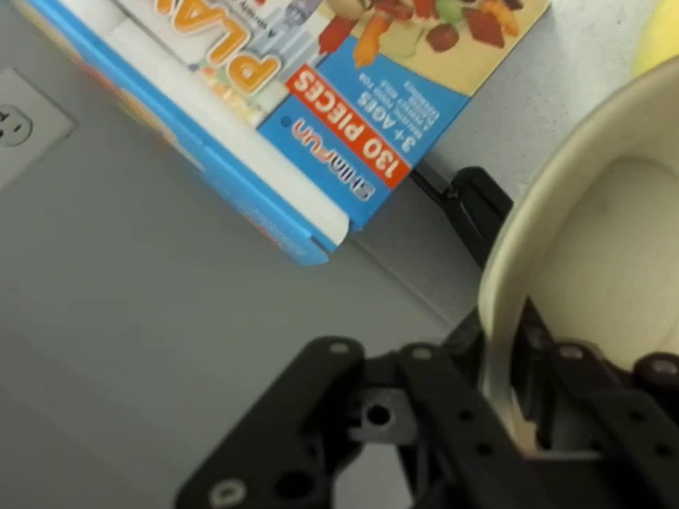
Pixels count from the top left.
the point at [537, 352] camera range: 12.8 cm
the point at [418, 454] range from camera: 11.6 cm
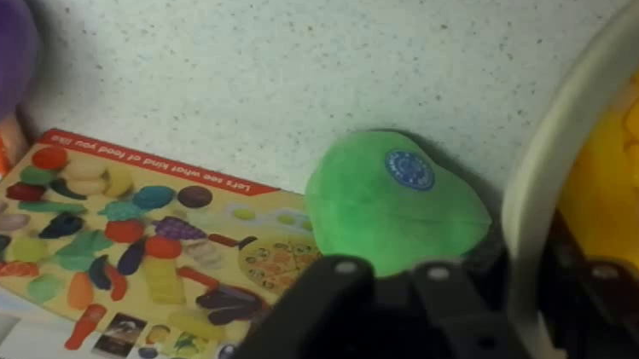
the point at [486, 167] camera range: 29.2 cm
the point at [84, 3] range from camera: 28.7 cm
